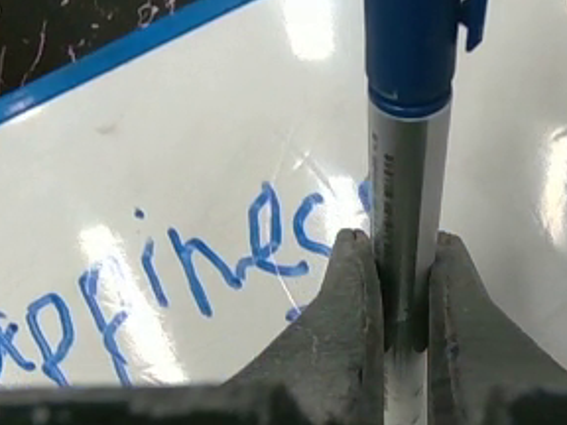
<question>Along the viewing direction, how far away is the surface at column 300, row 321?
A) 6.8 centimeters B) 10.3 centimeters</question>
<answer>B</answer>
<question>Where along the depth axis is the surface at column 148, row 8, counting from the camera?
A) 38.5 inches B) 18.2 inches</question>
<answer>B</answer>
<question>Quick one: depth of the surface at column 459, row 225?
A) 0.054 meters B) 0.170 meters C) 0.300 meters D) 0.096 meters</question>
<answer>B</answer>
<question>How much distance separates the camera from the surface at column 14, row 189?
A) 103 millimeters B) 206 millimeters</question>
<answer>B</answer>
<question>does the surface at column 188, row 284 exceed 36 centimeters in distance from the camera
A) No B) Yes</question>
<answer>A</answer>
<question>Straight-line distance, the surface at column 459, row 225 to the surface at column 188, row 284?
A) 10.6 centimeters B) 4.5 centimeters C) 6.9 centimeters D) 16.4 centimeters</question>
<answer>C</answer>
